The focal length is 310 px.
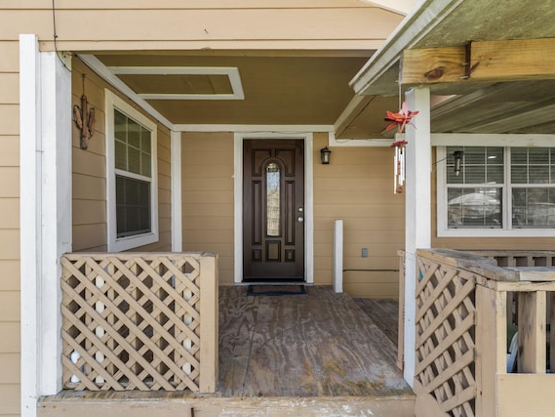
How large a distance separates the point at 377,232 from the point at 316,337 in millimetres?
2052

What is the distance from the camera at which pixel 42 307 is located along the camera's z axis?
1881 millimetres

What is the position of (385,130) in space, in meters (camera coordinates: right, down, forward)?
(1.30, -0.94, 3.77)

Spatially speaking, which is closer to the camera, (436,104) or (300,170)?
(436,104)

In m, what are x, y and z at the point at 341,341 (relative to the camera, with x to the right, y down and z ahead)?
(0.52, 1.07, 2.53)

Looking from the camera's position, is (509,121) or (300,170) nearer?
(509,121)

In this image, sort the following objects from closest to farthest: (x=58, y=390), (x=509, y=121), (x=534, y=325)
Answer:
(x=534, y=325), (x=58, y=390), (x=509, y=121)

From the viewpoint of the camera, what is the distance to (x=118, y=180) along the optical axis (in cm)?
276

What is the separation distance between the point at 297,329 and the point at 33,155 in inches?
91.2

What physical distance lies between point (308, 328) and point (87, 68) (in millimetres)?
2698

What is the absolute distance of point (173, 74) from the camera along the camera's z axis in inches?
103

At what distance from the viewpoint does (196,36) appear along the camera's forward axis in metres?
1.93

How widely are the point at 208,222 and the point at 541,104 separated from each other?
364cm

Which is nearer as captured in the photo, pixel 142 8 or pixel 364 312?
pixel 142 8

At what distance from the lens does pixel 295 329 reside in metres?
2.76

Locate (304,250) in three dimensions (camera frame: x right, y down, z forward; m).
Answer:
(0.37, 0.57, 4.24)

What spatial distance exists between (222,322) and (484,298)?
2232mm

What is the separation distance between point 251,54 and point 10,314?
2190 mm

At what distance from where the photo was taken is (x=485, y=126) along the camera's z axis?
3.52 metres

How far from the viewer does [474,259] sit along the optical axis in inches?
59.0

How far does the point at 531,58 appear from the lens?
150cm

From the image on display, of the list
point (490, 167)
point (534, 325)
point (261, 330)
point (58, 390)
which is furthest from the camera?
point (490, 167)

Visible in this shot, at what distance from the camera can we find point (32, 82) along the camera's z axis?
6.15 ft
